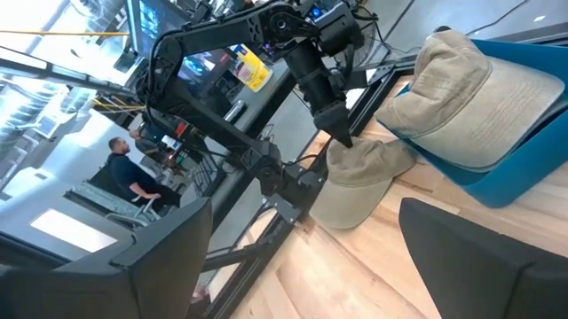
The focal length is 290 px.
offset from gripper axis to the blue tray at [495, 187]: Right 219 mm, down 78 mm.
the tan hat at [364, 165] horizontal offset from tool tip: Right 129 mm.
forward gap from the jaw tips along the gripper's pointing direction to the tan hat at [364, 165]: 363 mm.
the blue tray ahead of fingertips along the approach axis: 182 mm.
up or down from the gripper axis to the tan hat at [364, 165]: Down.
